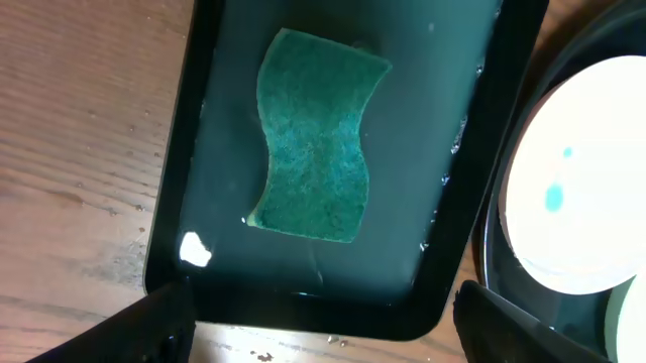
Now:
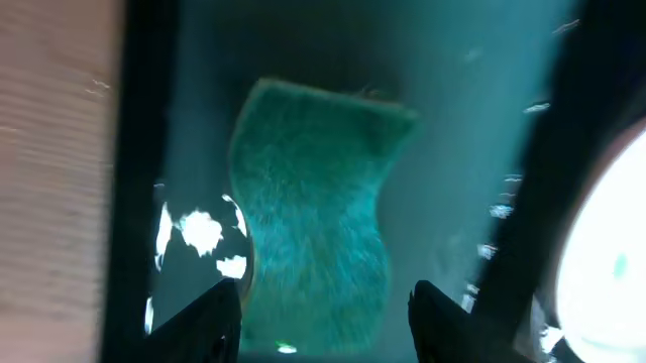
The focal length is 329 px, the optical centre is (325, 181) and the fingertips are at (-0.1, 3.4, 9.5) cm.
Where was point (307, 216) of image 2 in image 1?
[311, 127]
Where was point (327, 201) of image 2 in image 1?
[326, 116]
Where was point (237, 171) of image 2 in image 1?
[263, 90]
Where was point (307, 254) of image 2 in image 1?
[309, 158]
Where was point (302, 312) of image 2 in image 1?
[302, 204]
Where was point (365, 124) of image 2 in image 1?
[354, 63]
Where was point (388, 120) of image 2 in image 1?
[369, 62]
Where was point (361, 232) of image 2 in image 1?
[349, 147]
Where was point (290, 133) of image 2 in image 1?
[301, 64]
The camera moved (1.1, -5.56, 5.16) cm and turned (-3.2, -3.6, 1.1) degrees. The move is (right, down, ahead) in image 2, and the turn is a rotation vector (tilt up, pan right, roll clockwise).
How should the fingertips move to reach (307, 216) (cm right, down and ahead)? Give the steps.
Same point in image 1: (311, 127)
Lens distortion: small
Corrected for the turn = (311, 127) rotated by (3.2, 3.6, -1.1) degrees = (330, 108)
Shift in y = 108 - 216 = -108 px
Pixels from centre = 108 - 181 = -73 px
Depth = (focal length × move down - pixels from centre × move ahead) / shift = (329 × (-5.56) - (-73) × 5.16) / (-108) = (-1829.24 - (-376.68)) / (-108) = -1452.56 / (-108) = 13.4 cm
Right of the camera = (x - centre x) × depth / focal length = (307 - 325) × 13.4 / 329 = -0.7 cm
Down from the camera = (y - centre y) × depth / focal length = (216 - 181) × 13.4 / 329 = 1.4 cm
Offset = (right, down, depth) - fingertips = (-0.7, 1.4, 13.4) - (-0.1, 3.4, 9.5) = (-0.6, -2.0, 3.9) cm
Would closing now pinch that exact spot? no
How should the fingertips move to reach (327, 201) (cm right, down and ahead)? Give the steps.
Same point in image 1: (326, 116)
Lens distortion: small
Corrected for the turn = (326, 116) rotated by (3.2, 3.6, -1.1) degrees = (345, 96)
Shift in y = 96 - 201 = -105 px
Pixels from centre = 96 - 181 = -85 px
Depth = (focal length × move down - pixels from centre × move ahead) / shift = (329 × (-5.56) - (-85) × 5.16) / (-105) = (-1829.24 - (-438.6)) / (-105) = -1390.64 / (-105) = 13.2 cm
Right of the camera = (x - centre x) × depth / focal length = (327 - 325) × 13.2 / 329 = 0.1 cm
Down from the camera = (y - centre y) × depth / focal length = (201 - 181) × 13.2 / 329 = 0.8 cm
Offset = (right, down, depth) - fingertips = (0.1, 0.8, 13.2) - (-0.1, 3.4, 9.5) = (0.2, -2.6, 3.7) cm
Would closing now pinch that exact spot? no
